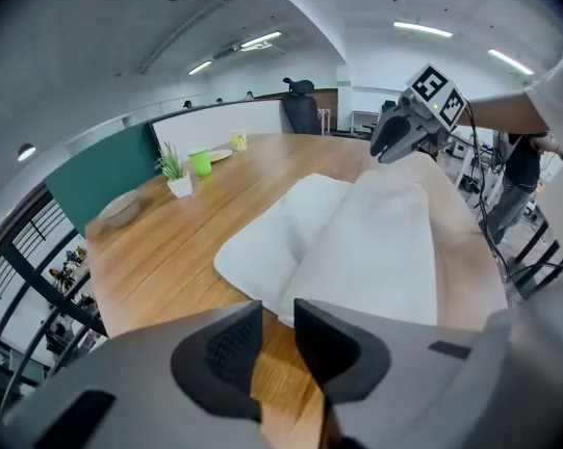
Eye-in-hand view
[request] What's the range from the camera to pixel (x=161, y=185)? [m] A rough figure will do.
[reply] 0.43 m.
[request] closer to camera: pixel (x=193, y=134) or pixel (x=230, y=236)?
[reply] Pixel (x=230, y=236).
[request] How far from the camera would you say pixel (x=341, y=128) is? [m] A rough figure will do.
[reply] 4.02 m.
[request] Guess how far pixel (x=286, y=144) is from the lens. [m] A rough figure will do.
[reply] 0.63 m.
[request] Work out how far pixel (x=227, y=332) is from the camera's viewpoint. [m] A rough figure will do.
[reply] 0.07 m.
